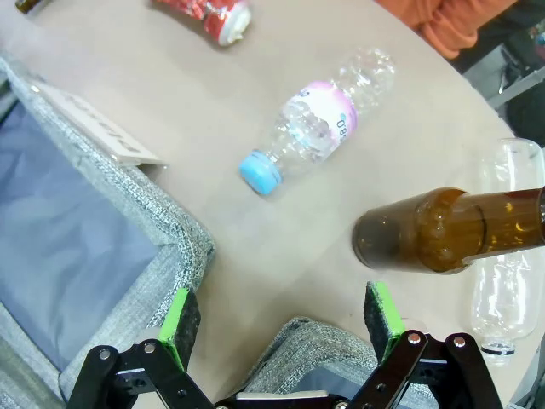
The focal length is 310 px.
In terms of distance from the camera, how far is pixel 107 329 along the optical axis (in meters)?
0.21

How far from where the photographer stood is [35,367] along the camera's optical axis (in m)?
0.19

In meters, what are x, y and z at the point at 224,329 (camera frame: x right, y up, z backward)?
(-0.040, -0.098, -0.240)

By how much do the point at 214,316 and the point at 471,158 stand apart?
0.31 metres

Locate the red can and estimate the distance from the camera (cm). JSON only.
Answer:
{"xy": [207, 13], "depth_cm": 23.2}

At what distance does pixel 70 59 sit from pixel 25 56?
0.07m

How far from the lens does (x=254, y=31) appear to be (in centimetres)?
28.0

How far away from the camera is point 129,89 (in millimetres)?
256

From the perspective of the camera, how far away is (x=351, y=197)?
270 millimetres

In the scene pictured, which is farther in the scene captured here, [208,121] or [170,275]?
[208,121]

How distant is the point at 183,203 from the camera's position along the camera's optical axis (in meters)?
0.25

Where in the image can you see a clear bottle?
(505, 258)

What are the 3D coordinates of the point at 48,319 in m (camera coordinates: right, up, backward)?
(-0.198, -0.097, -0.210)

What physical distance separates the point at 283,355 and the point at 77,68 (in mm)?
329

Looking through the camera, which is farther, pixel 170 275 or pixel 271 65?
pixel 271 65

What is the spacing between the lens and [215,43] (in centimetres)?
27.3

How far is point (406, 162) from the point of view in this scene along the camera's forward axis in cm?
28.3

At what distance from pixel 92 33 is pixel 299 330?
1.180ft
